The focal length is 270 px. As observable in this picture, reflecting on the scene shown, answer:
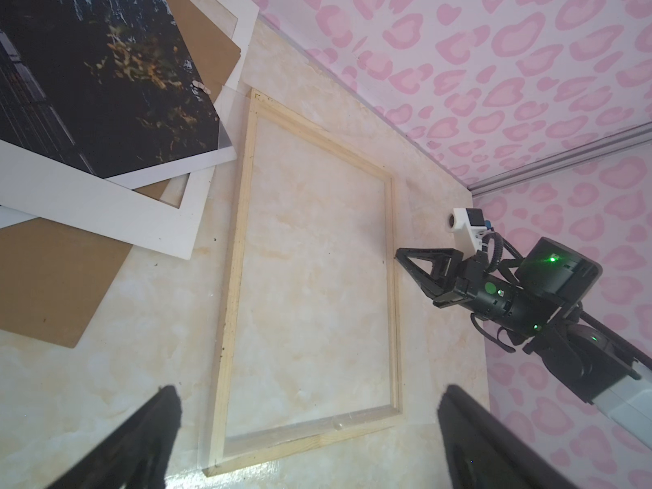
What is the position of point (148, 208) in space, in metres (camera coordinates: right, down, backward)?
(-0.188, -0.036, -0.277)

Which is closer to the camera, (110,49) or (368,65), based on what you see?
(110,49)

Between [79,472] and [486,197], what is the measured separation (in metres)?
1.021

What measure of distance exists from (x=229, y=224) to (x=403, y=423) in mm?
429

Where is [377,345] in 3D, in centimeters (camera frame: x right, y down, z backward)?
(8.8, 16.3, -48.0)

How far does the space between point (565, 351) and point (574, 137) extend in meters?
0.593

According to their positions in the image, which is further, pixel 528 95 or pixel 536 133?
pixel 536 133

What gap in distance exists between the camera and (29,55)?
233mm

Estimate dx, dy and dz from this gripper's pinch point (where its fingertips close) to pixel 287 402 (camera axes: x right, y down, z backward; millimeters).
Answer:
(-43, 139, -255)

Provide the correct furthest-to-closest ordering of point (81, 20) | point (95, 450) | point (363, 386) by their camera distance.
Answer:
point (363, 386) → point (81, 20) → point (95, 450)

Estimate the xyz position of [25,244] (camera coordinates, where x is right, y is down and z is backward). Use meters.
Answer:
(-0.253, 0.000, -0.213)

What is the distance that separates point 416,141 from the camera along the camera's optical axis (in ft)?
2.394

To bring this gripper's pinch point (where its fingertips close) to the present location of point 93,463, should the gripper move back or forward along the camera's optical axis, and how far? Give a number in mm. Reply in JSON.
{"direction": "back", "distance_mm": 35}

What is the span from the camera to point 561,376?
349mm

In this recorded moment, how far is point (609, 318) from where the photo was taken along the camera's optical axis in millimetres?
649

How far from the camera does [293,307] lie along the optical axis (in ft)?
1.248

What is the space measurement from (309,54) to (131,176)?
400 millimetres

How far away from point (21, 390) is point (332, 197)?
41.0cm

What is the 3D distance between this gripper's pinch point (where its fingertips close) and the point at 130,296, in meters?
0.248

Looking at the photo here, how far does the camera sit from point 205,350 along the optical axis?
0.971 feet

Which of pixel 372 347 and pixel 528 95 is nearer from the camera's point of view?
pixel 372 347

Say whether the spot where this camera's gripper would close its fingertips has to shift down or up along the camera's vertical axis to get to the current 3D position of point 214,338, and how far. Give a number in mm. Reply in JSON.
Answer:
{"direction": "down", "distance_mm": 50}

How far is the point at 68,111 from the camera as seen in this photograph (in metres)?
0.246

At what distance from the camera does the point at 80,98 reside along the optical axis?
0.831 ft

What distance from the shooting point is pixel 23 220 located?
0.700 feet

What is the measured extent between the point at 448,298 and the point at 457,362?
0.335 meters

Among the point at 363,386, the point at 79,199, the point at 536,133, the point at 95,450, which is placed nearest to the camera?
the point at 95,450
